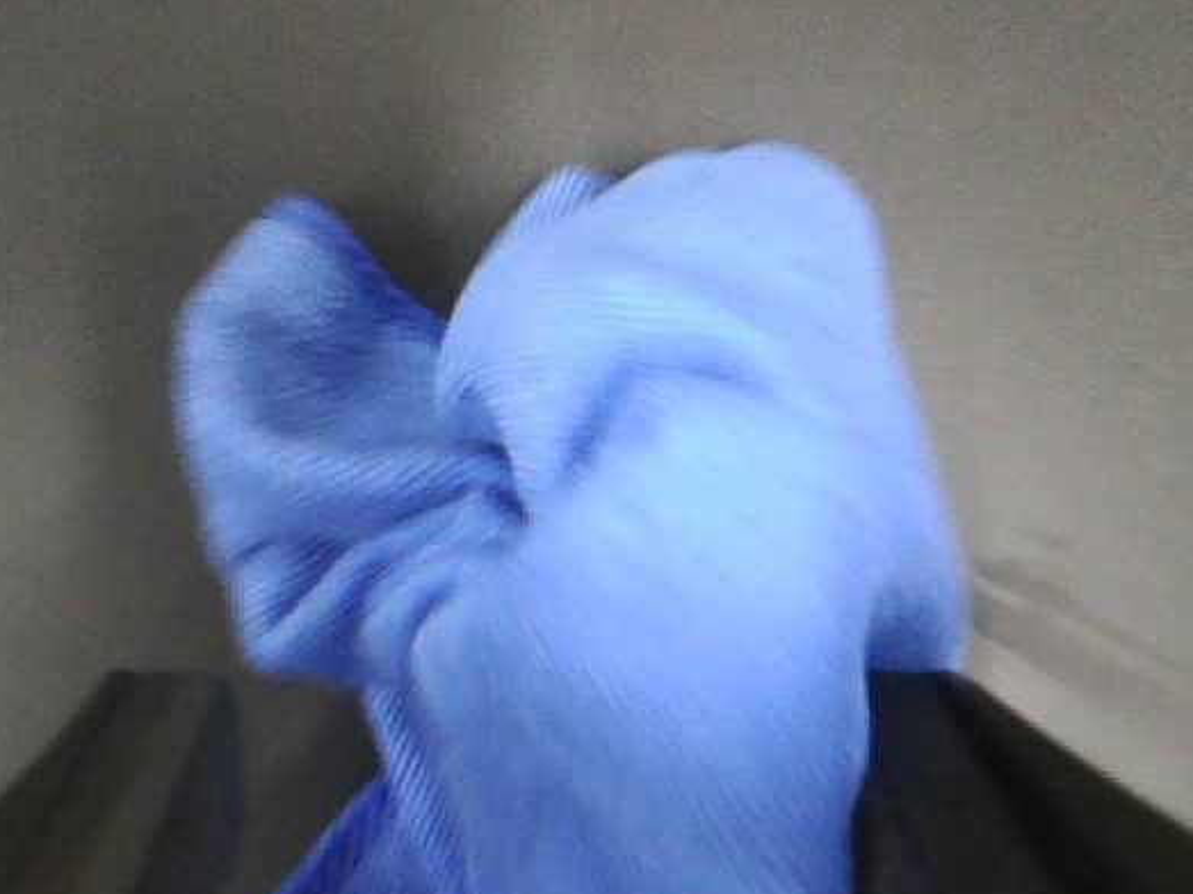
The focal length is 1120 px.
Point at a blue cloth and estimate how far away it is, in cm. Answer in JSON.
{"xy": [610, 525], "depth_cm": 10.6}
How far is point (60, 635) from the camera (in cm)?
17.0
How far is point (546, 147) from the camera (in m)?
0.172
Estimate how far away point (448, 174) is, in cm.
17.2
